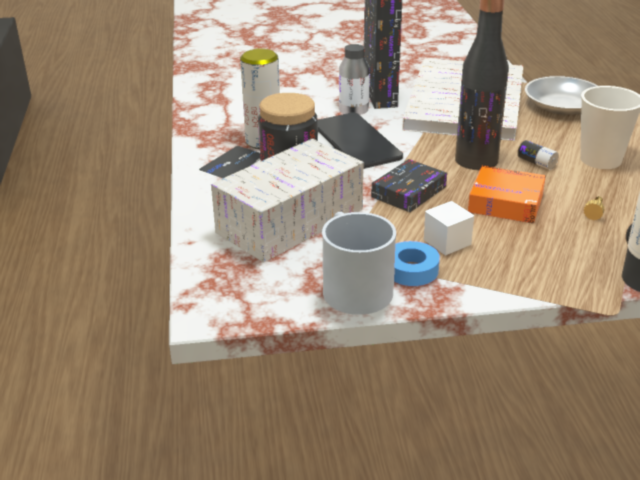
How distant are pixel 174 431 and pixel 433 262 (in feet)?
3.284

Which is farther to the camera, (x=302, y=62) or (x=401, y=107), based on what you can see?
(x=302, y=62)

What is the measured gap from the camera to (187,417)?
181.6 cm

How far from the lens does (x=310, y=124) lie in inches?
43.24

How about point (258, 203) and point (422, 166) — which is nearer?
point (258, 203)

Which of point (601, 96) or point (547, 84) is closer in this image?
point (601, 96)

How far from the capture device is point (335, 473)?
66.29 inches

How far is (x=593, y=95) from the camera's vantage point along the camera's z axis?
46.22 inches

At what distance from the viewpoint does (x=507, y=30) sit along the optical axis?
3.746 meters

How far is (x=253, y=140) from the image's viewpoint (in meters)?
1.222

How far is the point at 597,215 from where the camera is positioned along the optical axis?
1055 mm

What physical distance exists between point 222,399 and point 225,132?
0.772m

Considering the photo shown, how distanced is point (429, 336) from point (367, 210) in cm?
22.7

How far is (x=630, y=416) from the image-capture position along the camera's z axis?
5.913 ft

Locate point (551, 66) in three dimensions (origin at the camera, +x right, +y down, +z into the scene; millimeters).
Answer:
(913, -684, 3399)

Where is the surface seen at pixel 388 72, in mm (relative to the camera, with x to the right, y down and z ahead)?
(104, -255, 1310)

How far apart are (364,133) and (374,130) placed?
0.70 inches
